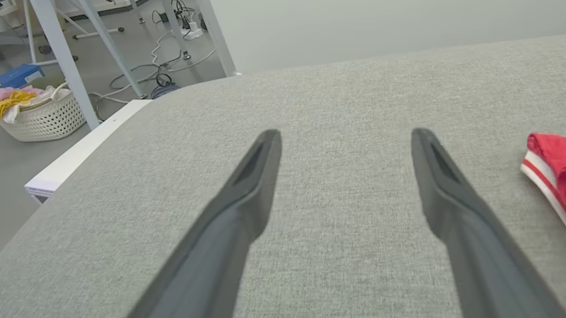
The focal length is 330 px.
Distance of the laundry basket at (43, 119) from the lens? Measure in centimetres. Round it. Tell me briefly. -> Close to 125 cm.
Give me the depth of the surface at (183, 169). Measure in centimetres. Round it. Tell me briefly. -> 32 cm, roughly.
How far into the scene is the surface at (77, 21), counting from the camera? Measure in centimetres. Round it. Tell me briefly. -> Looks like 276 cm.
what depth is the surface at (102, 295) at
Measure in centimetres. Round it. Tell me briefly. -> About 25 cm.
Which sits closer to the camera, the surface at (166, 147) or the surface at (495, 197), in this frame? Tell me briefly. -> The surface at (495, 197) is the nearer one.
